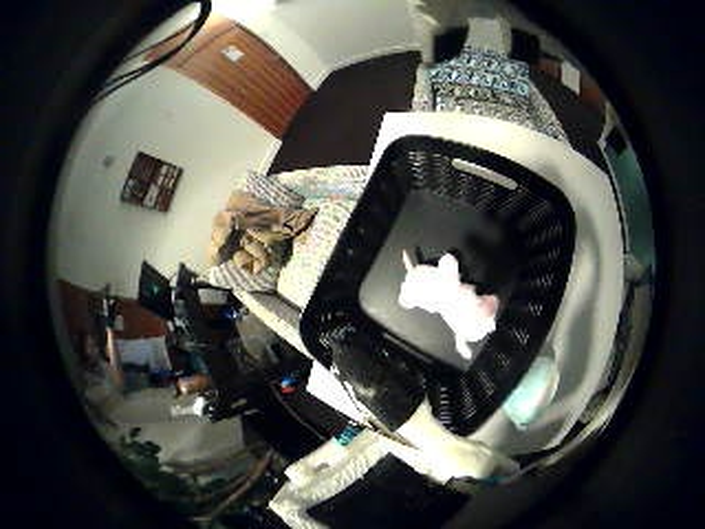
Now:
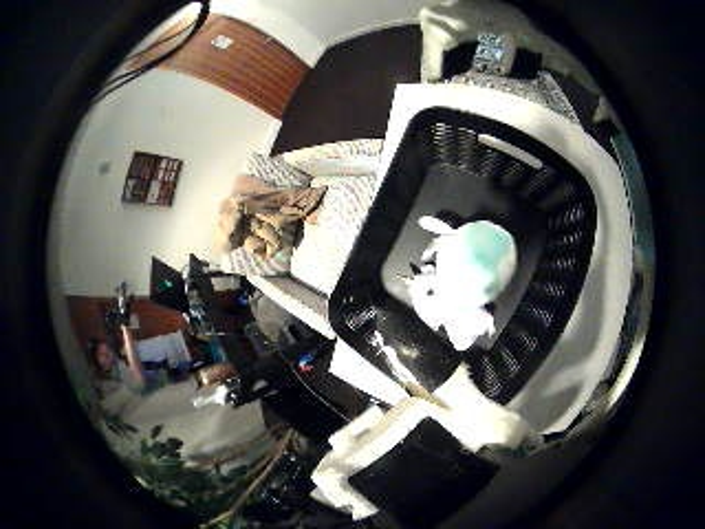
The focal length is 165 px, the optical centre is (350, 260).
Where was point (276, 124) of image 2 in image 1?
[276, 143]
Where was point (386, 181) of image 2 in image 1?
[360, 207]
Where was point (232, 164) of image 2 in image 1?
[229, 179]
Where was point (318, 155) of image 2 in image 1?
[312, 177]
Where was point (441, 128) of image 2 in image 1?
[416, 156]
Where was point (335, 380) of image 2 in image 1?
[316, 401]
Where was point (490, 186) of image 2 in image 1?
[467, 209]
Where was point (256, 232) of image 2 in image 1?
[245, 248]
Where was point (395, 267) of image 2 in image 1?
[372, 290]
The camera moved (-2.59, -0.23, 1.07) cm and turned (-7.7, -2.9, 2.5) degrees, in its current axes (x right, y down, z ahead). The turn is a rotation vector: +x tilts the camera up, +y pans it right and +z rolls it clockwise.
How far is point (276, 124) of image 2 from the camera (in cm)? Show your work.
Same point in image 1: (276, 143)
Lens distortion: too large to triangulate
Estimated depth ≈ 181.9 cm
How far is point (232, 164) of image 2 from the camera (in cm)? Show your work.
Same point in image 1: (229, 179)
Lens distortion: too large to triangulate
Estimated depth ≈ 160.1 cm
